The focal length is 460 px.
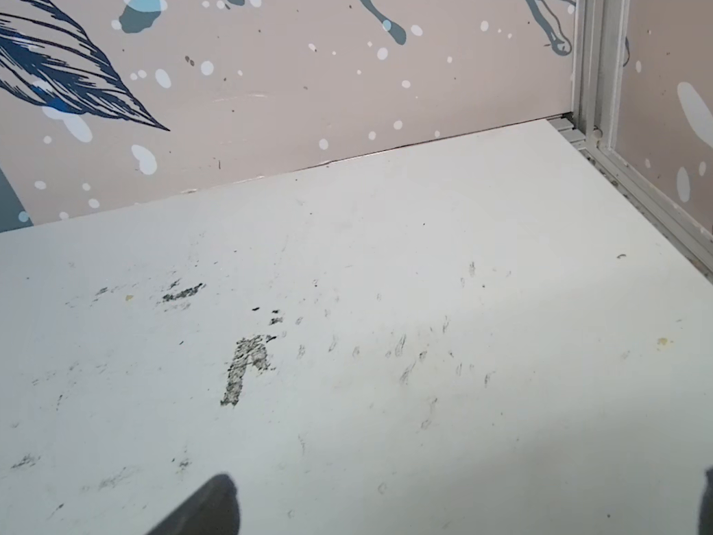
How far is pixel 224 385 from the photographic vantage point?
289mm

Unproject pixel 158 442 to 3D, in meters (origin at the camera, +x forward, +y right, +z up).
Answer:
(0.272, -0.094, -0.081)

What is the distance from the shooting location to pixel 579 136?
1.456 ft

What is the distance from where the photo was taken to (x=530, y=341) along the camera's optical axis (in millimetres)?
251

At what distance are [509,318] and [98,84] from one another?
408mm

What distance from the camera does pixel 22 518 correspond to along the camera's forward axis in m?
0.262

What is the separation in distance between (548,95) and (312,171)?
264mm

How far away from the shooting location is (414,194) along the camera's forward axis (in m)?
0.391

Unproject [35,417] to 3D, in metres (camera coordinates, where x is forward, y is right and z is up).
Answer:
(0.308, -0.166, -0.074)

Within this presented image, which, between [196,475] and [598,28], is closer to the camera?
[196,475]

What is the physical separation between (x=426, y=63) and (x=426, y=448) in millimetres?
355

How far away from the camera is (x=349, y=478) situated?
227 mm

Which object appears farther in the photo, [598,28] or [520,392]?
[598,28]

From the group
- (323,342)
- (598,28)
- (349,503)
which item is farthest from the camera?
(598,28)

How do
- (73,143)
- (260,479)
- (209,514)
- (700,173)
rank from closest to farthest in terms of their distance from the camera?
(209,514) < (260,479) < (700,173) < (73,143)

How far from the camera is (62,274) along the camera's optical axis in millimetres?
414

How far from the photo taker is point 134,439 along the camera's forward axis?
0.279 m

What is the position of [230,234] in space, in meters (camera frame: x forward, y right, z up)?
(0.406, -0.094, 0.026)

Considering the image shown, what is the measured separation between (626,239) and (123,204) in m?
0.466

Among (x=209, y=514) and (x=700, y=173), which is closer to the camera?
(x=209, y=514)

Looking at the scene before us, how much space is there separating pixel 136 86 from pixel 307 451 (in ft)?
1.194

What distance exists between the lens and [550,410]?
0.720 ft

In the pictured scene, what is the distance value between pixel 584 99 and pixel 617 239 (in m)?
0.228
